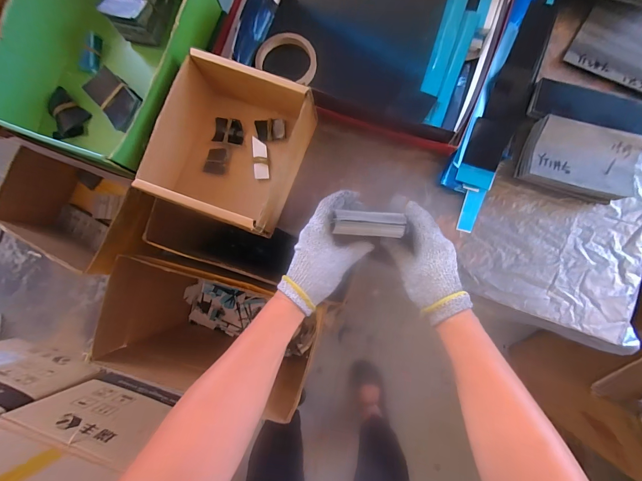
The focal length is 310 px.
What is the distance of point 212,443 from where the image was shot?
0.979 feet

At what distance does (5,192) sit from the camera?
831 mm

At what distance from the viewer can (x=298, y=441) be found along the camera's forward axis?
845 millimetres

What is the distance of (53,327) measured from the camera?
134.9 centimetres

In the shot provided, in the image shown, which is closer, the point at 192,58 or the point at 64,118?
the point at 192,58

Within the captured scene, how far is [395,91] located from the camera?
0.473 metres

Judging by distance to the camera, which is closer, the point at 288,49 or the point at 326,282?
the point at 326,282

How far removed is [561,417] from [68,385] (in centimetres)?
166.9

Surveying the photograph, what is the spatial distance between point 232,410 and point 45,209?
3.170ft

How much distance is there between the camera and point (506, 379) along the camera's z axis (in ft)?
1.024

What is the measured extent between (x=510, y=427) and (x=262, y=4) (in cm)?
62.6

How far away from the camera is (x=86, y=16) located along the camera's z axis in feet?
1.768

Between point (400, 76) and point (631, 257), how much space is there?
0.408 m

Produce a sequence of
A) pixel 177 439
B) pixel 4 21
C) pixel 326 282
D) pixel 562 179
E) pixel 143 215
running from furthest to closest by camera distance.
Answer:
pixel 143 215 → pixel 4 21 → pixel 562 179 → pixel 326 282 → pixel 177 439

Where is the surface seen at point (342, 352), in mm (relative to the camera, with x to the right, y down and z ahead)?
(83, 435, 1213)

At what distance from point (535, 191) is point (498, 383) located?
28.3cm

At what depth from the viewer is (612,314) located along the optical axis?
1.378 ft

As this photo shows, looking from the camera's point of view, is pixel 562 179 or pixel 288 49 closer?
pixel 562 179

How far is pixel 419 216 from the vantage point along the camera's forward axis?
1.246 feet

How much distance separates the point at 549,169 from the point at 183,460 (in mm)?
540

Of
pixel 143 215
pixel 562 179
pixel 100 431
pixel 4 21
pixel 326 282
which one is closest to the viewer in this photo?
pixel 326 282

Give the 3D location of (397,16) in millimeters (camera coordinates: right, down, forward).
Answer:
(115, -339, 474)

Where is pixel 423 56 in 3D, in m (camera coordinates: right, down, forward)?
(0.151, -0.271, 0.462)
